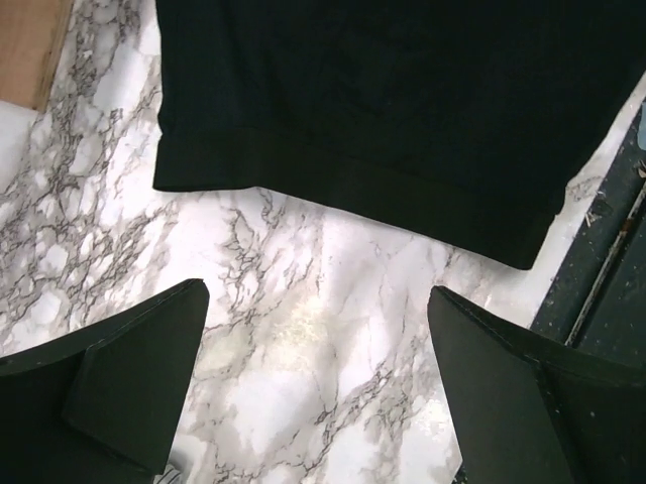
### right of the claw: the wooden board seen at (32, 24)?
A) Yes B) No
B

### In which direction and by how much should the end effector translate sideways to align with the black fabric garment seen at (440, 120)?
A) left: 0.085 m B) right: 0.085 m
B

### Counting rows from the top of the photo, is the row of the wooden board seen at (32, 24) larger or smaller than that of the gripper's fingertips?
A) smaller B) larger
A

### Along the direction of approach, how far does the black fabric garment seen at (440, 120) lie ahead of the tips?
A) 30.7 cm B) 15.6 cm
B

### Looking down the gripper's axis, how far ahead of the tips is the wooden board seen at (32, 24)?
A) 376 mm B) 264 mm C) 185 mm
B

